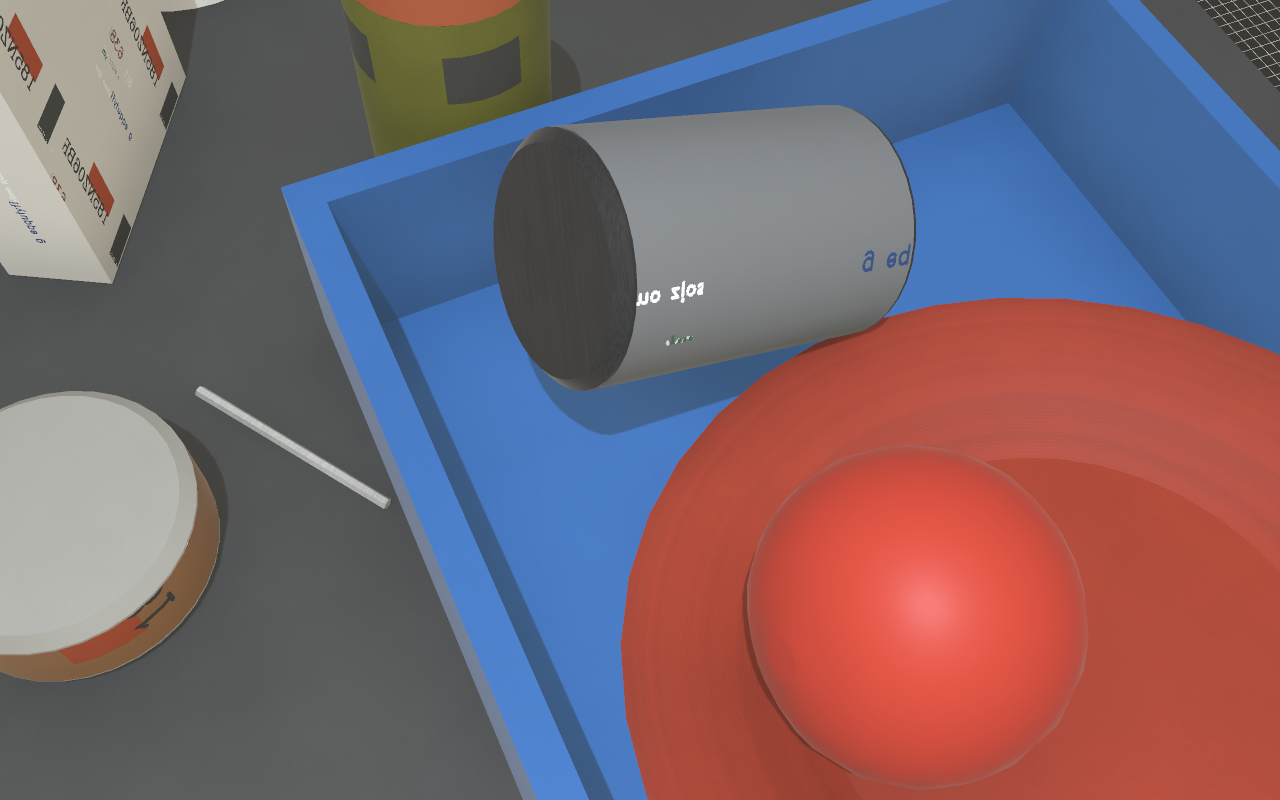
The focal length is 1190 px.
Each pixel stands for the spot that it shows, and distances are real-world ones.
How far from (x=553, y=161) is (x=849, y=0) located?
0.259 m

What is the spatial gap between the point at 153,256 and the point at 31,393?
6.6 centimetres

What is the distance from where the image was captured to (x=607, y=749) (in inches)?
14.00

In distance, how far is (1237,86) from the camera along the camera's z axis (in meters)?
0.508

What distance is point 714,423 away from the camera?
371 mm

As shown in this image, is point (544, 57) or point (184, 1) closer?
point (544, 57)

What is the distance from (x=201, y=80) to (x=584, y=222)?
250mm

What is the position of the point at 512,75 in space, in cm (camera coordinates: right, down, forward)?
(-4.0, -10.1, 37.1)

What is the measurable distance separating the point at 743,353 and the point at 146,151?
25.1 centimetres

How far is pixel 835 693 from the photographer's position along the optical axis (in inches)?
10.55

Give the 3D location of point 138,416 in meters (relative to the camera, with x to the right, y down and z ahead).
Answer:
(-0.154, 0.005, 0.367)

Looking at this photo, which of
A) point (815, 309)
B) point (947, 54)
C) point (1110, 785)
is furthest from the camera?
point (947, 54)

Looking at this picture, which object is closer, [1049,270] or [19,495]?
[19,495]

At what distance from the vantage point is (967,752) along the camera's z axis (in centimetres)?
26.5

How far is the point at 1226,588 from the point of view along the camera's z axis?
341 millimetres

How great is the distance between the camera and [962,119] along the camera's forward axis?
0.487m

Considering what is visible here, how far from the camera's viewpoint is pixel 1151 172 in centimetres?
43.1
